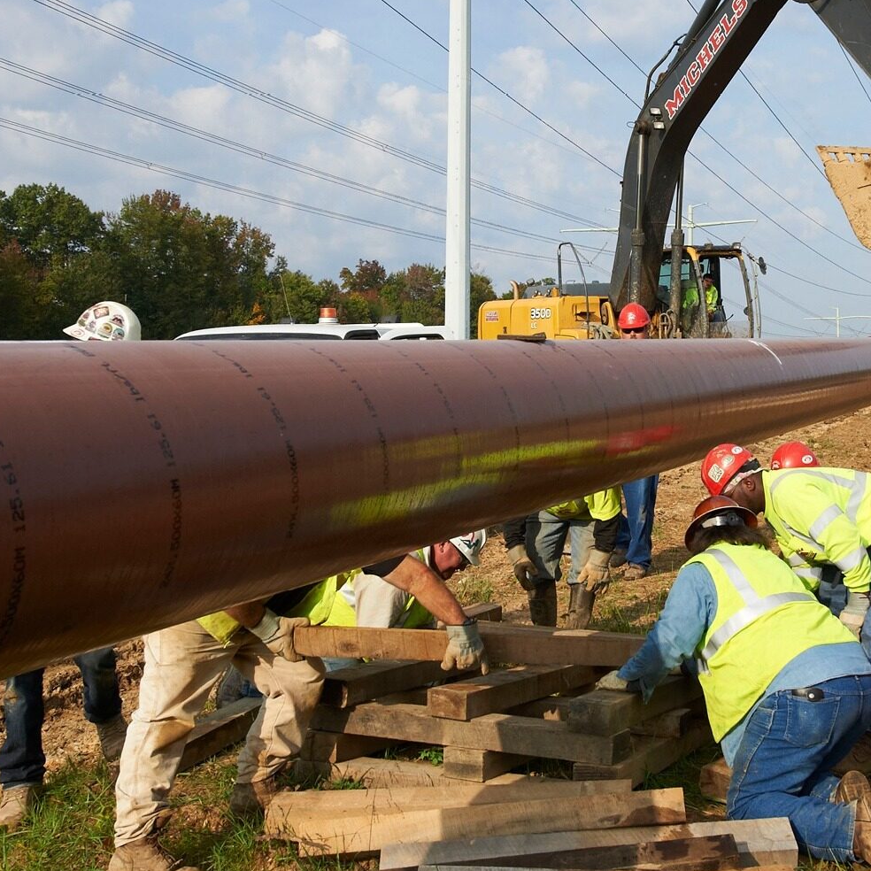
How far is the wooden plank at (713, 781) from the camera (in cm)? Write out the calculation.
Edge pixels: (720, 758), (720, 804)
Actual size ≈ 16.8 cm
Apparent size = 804 - 758 = 46 px
Focal length ≈ 1140 px
Depth = focal length × actual size / apparent size = 1140 × 16.8 / 46 = 416.3 cm
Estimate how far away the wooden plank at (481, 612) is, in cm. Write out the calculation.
Edge pixels: (464, 610), (502, 610)
Actual size ≈ 19.0 cm
Apparent size = 502 - 464 = 38 px
Depth = focal length × actual size / apparent size = 1140 × 19.0 / 38 = 570.0 cm
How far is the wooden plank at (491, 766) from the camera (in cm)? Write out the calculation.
Edge pixels: (443, 749), (530, 760)
Actual size ≈ 32.4 cm
Apparent size = √((530 - 443)² + (760 - 749)²) = 88 px
Depth = focal length × actual size / apparent size = 1140 × 32.4 / 88 = 419.7 cm
